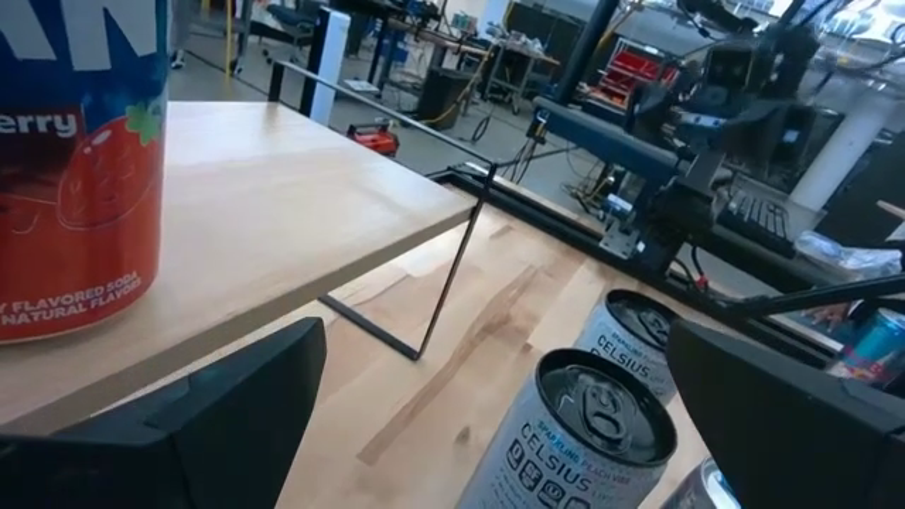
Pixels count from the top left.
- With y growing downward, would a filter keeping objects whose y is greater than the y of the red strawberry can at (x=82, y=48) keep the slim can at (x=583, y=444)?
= yes
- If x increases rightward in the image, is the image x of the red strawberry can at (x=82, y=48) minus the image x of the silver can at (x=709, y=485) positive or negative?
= negative
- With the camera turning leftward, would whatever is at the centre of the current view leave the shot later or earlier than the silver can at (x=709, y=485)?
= later
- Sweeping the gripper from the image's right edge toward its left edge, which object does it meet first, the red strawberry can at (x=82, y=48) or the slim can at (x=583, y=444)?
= the slim can
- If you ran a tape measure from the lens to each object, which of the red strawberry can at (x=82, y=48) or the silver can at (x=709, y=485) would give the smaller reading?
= the red strawberry can
